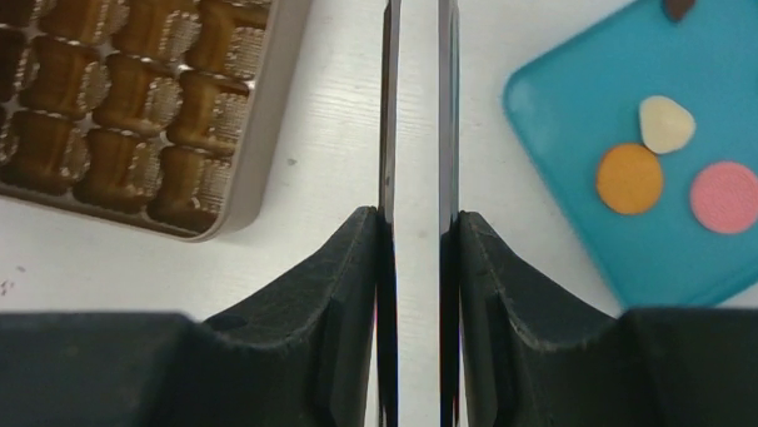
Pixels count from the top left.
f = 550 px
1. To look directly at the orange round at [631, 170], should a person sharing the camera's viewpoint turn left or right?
Right
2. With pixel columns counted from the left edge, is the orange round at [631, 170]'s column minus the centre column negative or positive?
Positive
